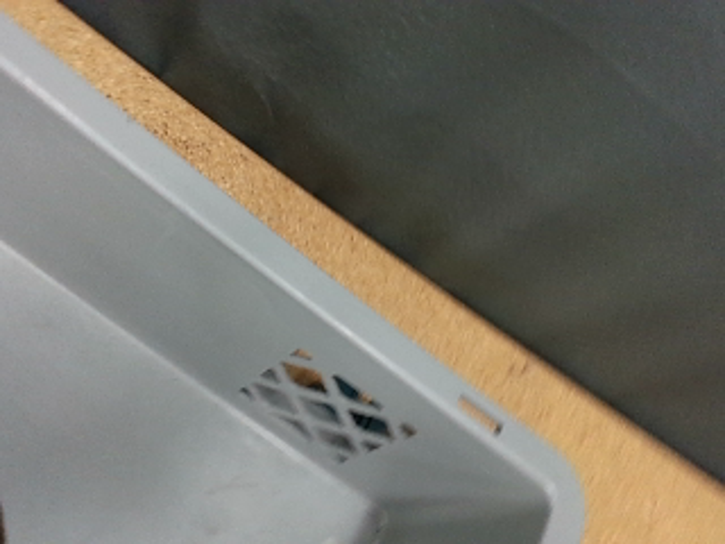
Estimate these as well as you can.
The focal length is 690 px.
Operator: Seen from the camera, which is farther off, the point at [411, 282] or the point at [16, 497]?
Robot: the point at [411, 282]
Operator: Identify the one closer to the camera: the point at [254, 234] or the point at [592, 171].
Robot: the point at [254, 234]
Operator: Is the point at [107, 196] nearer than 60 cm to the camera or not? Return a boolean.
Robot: true
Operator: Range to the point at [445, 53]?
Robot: ~33.3 cm
